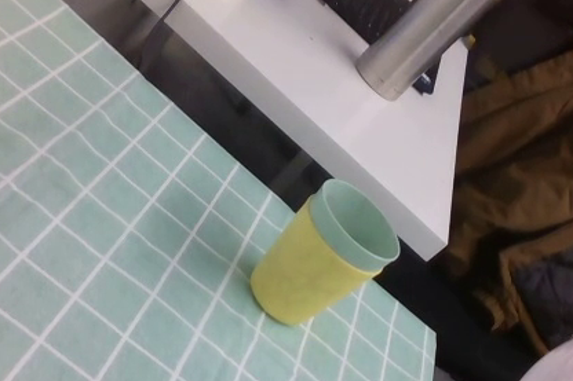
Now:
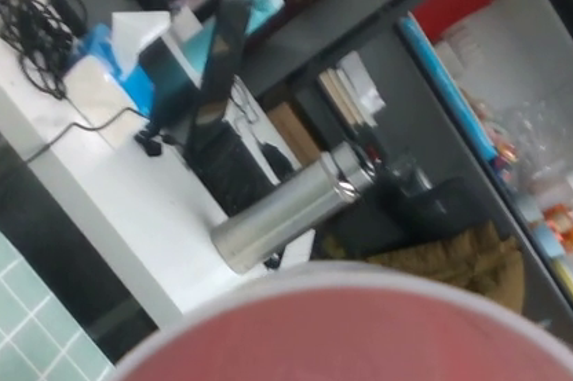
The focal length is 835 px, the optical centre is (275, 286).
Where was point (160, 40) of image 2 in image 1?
out of view
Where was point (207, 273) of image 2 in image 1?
[359, 105]
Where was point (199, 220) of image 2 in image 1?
[341, 53]
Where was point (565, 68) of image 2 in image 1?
out of view
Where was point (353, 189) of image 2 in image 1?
out of view
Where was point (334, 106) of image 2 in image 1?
out of view
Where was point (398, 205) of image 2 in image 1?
[558, 3]
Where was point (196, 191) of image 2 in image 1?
[334, 25]
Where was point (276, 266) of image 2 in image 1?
[429, 90]
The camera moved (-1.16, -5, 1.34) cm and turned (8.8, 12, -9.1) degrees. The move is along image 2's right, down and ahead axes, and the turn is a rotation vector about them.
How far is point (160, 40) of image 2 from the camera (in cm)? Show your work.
In image 1: out of view, so can't triangulate
Estimated depth ~ 146.8 cm
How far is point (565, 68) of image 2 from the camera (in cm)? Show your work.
In image 1: out of view, so can't triangulate
Estimated depth ~ 264.5 cm
